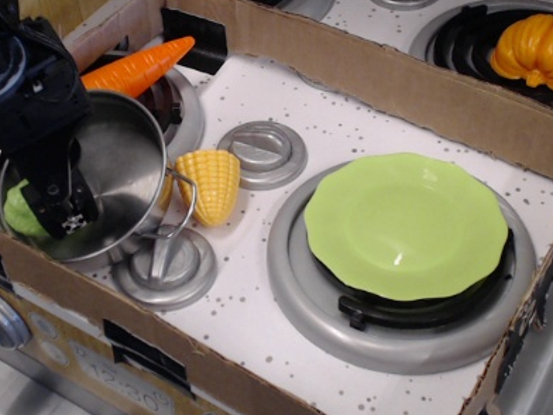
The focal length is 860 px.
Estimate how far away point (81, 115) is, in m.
0.400
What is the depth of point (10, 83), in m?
0.359
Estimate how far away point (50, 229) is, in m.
0.418
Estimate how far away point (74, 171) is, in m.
0.404
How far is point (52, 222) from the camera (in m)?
0.414
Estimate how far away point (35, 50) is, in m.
0.369
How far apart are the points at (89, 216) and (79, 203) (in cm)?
2.9
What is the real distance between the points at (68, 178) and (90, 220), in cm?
6.1
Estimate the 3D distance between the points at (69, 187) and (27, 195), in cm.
2.0
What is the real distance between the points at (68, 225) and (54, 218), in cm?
1.8
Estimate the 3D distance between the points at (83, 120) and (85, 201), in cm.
4.0
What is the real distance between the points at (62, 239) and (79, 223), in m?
0.041
